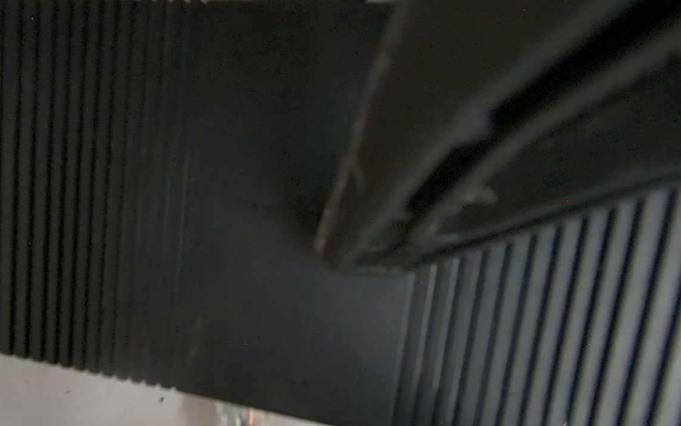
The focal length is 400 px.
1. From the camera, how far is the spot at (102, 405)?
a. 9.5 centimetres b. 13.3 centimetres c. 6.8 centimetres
a.
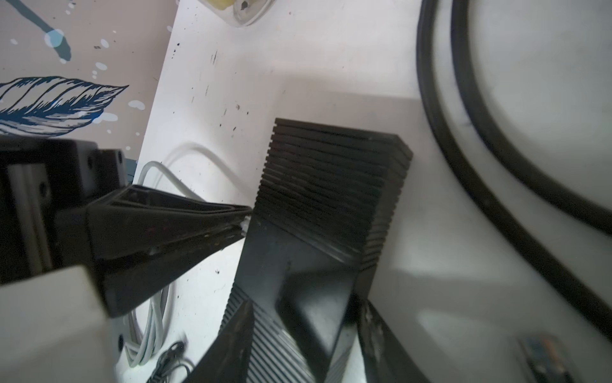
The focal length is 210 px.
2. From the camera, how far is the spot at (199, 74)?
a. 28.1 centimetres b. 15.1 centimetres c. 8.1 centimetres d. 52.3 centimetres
a.
